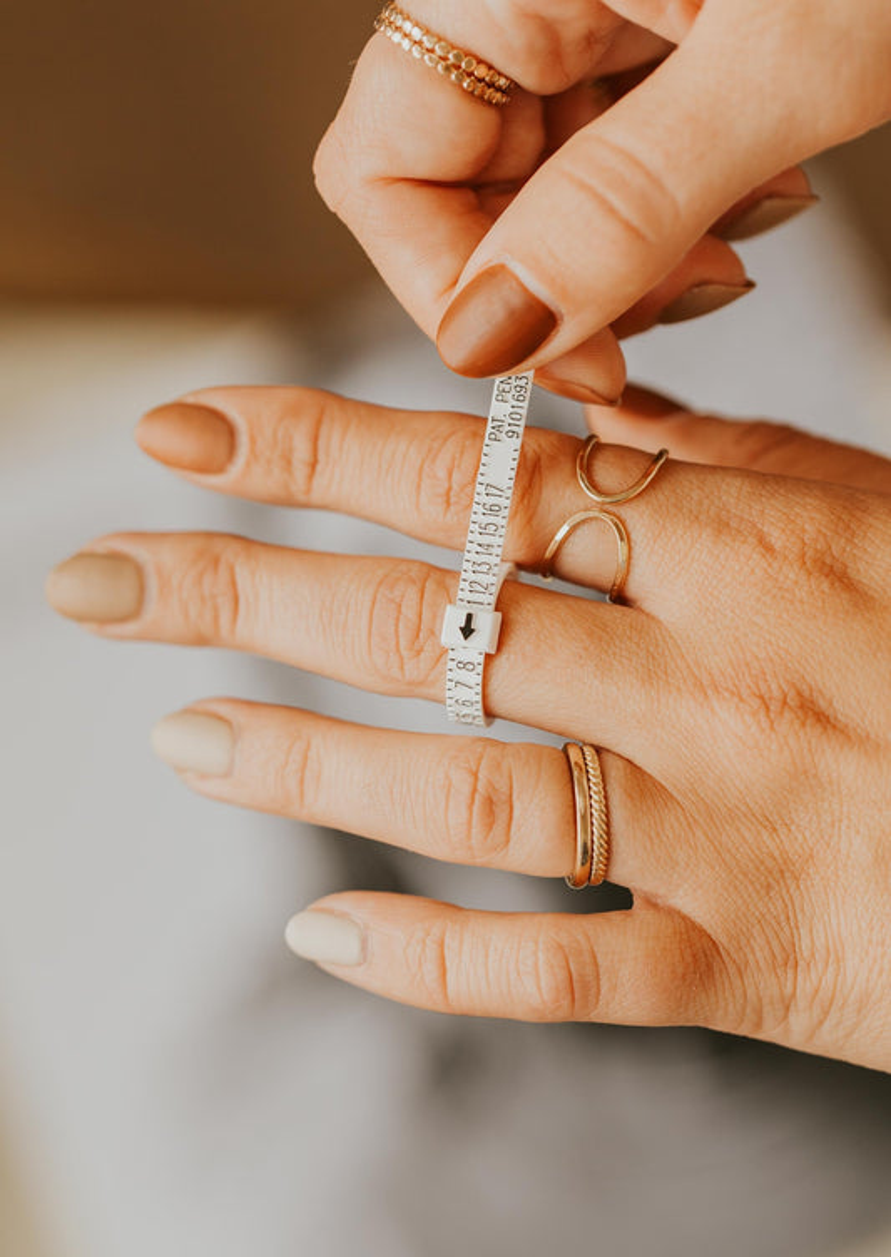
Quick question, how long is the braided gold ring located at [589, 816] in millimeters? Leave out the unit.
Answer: 19
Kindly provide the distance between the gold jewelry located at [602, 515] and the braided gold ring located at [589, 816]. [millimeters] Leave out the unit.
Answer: 40
